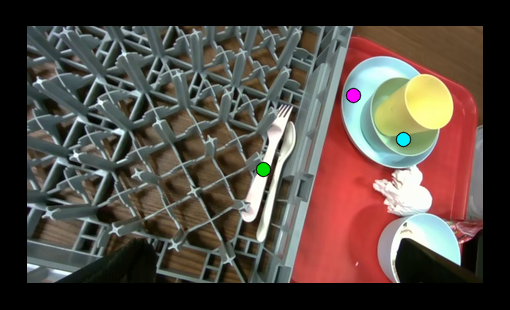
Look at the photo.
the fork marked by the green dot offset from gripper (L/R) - 16 millimeters to the left
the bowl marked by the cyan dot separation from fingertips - 360 millimeters
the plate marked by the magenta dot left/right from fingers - 121 millimeters to the right
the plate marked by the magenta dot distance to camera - 395 millimeters
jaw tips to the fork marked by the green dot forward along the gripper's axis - 210 millimeters
